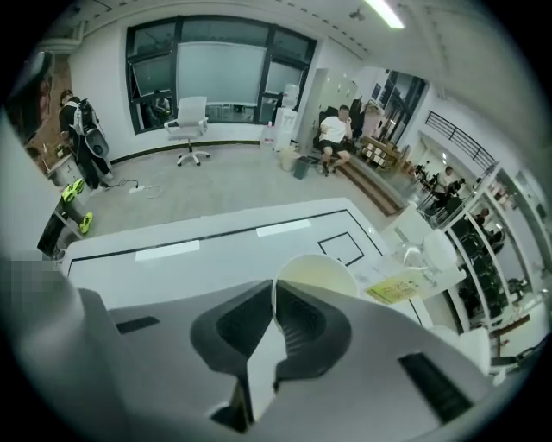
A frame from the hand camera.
Of the two, the surface at x=219, y=217 and the surface at x=348, y=188, the one nearest the camera is the surface at x=219, y=217.
A straight line from the surface at x=366, y=173 to the surface at x=219, y=217 would be ten feet long.
The surface at x=304, y=144 sits eight feet from the camera.
